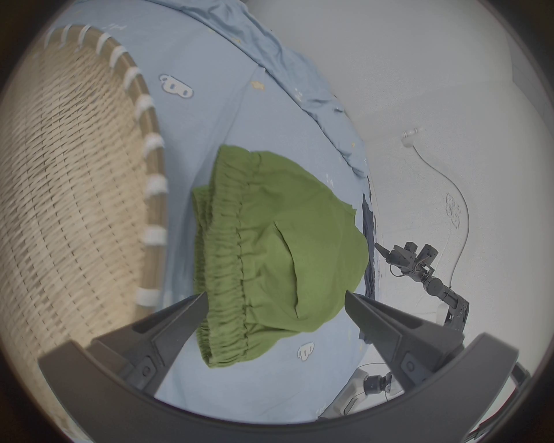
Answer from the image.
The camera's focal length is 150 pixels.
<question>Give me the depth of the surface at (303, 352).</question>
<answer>0.206 m.</answer>
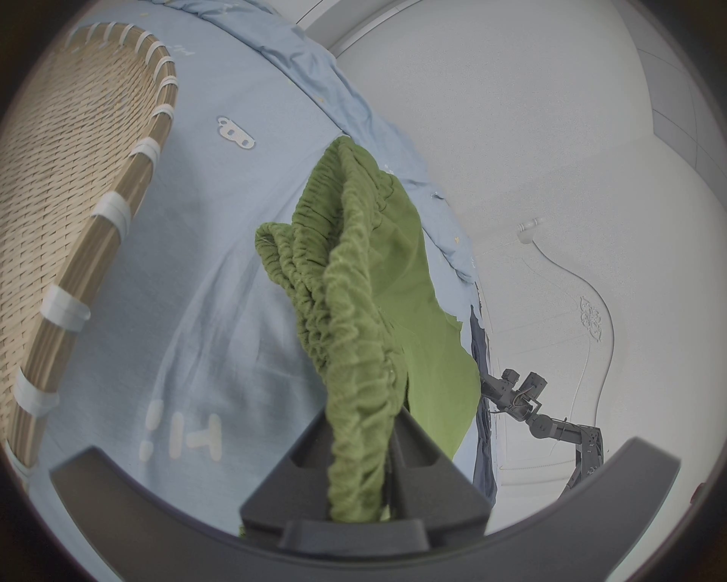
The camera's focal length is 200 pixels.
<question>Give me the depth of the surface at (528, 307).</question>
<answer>0.833 m.</answer>
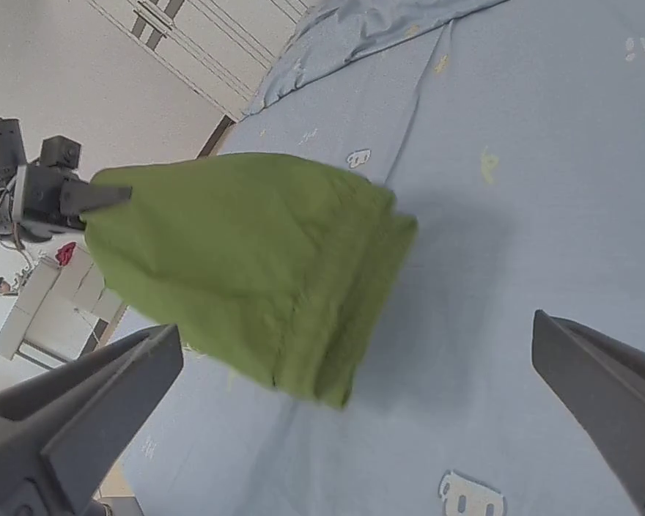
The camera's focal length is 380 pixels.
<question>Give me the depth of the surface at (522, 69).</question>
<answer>0.371 m.</answer>
